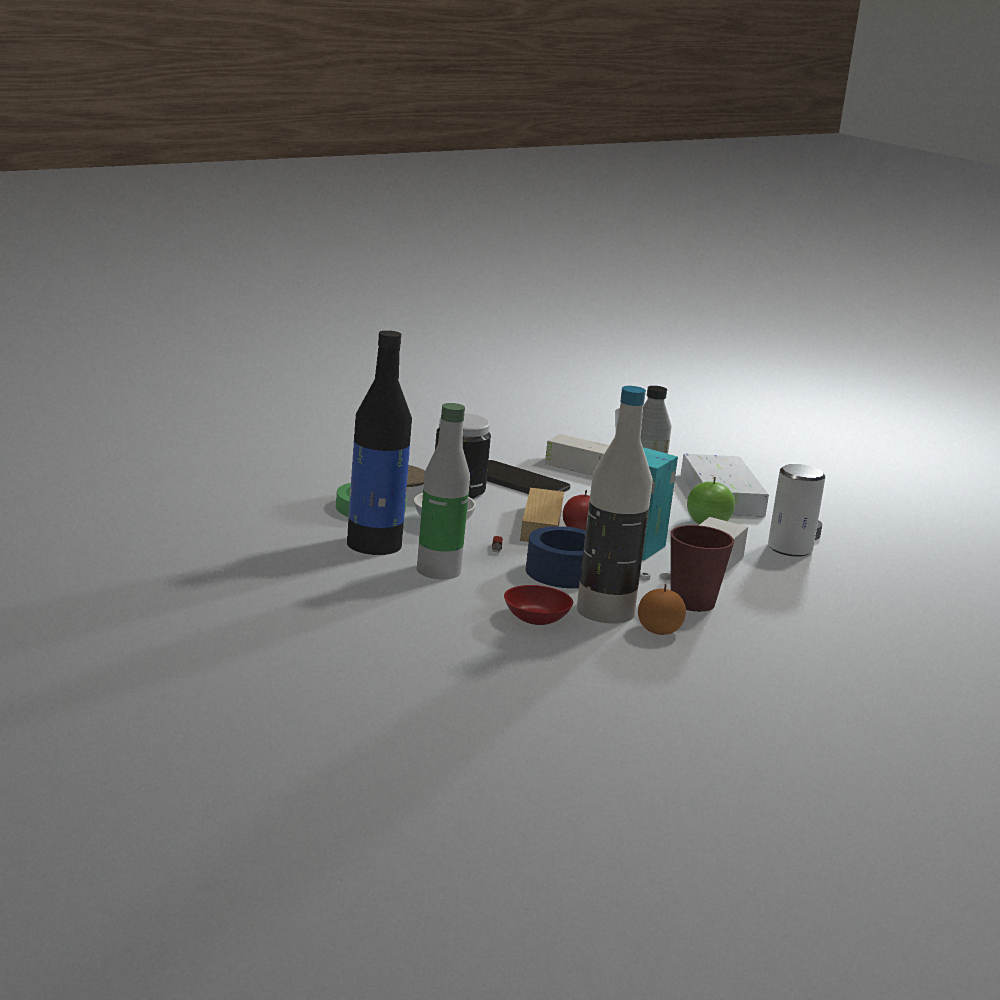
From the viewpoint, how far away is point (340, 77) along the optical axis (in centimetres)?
532.1

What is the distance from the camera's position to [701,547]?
2170mm

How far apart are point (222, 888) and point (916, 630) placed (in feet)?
3.55

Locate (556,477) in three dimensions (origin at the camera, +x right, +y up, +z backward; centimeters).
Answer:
(8.9, 3.6, -266.2)

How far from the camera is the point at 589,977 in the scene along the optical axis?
144.4cm

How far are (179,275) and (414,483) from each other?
1.35 meters

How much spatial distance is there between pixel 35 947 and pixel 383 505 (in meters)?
0.96

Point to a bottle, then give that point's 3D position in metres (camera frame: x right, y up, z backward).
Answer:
(445, 501), at (-0.071, -0.002, -2.193)

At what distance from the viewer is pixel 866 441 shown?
3.01 metres

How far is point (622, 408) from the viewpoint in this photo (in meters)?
2.08

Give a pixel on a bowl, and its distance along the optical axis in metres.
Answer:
(538, 603), 2.167 metres

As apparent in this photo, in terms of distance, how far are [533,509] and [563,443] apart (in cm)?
29.4

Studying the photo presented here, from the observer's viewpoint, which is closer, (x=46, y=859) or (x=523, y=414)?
(x=46, y=859)

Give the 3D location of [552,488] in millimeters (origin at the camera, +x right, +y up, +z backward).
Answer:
(81, 18, -2587)

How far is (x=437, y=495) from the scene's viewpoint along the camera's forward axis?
219.2cm

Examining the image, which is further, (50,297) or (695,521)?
(50,297)

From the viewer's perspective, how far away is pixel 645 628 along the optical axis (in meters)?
2.13

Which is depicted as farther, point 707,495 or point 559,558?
point 707,495

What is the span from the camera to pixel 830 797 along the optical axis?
5.838 ft
